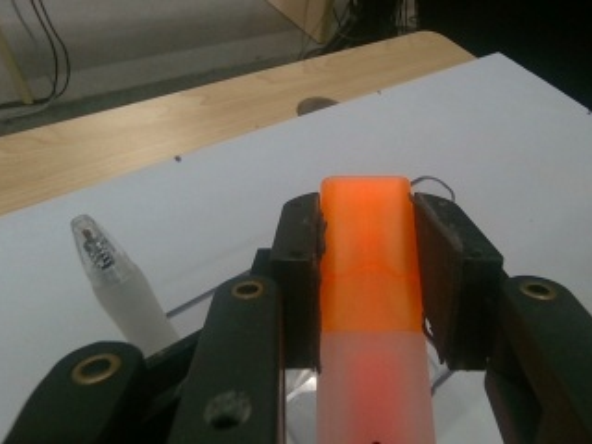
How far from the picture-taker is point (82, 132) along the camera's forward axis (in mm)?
337

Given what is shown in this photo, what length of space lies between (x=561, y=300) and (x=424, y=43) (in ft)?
1.70

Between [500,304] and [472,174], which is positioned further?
[472,174]

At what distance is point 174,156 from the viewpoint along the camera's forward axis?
29.9cm

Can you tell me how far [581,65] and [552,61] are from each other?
0.04 m

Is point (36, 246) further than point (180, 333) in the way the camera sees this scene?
Yes

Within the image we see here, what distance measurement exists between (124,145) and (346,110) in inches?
7.43

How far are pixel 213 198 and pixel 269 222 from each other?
42mm

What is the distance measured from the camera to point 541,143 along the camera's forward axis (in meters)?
0.36

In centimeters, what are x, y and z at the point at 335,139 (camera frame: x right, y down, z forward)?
(3.3, -6.8, 33.1)

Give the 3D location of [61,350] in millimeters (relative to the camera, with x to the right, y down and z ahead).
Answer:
(-116, 64, 207)

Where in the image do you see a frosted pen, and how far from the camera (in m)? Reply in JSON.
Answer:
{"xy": [113, 278], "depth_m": 0.093}

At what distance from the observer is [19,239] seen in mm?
244

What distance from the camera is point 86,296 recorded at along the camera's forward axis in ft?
0.74

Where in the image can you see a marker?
(369, 306)

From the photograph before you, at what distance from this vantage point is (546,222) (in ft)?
0.97

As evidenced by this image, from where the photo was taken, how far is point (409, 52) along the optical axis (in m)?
0.48

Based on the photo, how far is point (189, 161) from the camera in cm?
29.8

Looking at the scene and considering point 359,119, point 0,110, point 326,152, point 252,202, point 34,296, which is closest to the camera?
point 34,296
